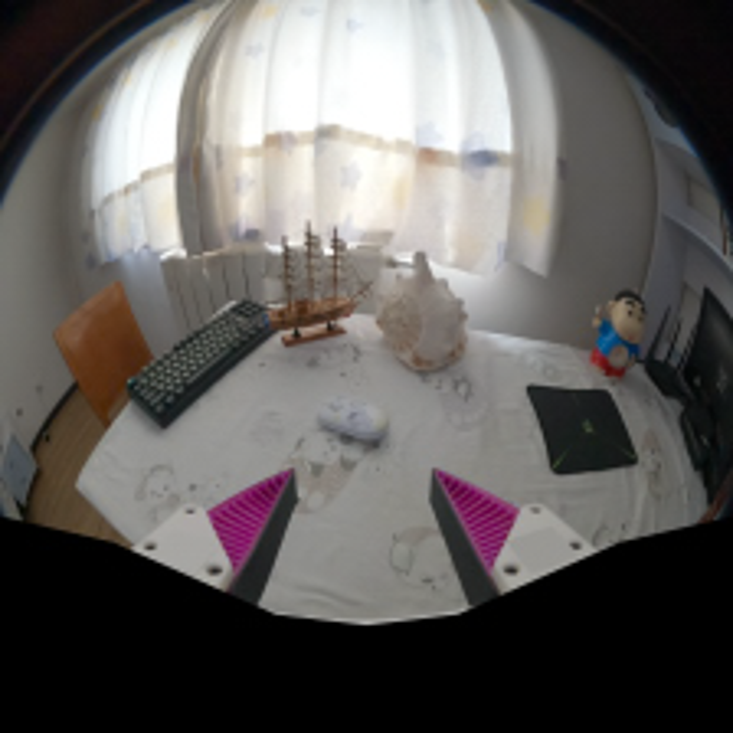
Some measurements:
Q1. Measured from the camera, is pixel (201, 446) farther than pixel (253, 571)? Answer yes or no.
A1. yes

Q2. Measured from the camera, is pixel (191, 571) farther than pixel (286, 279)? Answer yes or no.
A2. no

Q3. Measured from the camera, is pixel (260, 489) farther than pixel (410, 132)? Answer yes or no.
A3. no

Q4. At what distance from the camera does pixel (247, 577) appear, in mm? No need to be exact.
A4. 66 mm

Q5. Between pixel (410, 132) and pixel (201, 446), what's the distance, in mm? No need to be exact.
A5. 828 mm

